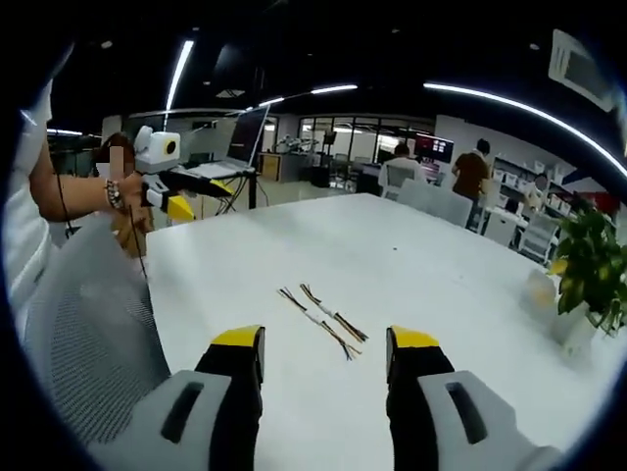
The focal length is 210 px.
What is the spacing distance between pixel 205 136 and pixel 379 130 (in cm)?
516.1

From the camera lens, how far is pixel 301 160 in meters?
5.376

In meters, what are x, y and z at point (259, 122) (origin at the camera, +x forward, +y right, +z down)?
(0.646, -0.227, -0.422)

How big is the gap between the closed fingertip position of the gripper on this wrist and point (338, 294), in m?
0.250

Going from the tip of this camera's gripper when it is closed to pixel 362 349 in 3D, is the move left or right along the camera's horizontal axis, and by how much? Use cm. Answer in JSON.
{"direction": "right", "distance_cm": 4.8}

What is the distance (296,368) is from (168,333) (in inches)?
7.81

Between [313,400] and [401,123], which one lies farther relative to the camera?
[401,123]

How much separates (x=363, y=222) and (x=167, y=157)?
65.4 centimetres

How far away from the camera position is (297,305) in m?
0.334

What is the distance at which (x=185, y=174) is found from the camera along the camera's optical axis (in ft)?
0.947

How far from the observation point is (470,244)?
2.271 feet

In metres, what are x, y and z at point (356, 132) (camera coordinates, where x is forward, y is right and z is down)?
(5.520, 1.031, -3.109)

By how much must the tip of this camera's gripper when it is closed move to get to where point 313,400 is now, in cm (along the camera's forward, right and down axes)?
(5.6, -2.1, 13.3)

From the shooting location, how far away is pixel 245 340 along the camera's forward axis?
86 millimetres

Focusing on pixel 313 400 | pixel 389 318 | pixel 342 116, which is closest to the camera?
pixel 313 400

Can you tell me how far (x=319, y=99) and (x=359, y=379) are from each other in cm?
680.1

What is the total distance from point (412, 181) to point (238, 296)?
114.0 centimetres

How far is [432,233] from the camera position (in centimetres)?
74.5

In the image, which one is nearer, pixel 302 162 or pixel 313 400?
pixel 313 400

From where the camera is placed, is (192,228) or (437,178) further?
(437,178)

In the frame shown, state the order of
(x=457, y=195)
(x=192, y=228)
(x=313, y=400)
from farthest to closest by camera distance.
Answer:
1. (x=457, y=195)
2. (x=192, y=228)
3. (x=313, y=400)

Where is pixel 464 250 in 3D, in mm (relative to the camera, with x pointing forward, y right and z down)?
(628, 528, 48)

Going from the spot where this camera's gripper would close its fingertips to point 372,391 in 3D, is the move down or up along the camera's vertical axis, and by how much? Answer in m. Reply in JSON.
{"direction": "down", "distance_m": 0.134}

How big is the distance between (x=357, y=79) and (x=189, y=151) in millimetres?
4950

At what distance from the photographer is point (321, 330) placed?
0.291 meters

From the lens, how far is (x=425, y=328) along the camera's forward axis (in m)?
0.300

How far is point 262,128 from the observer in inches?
24.87
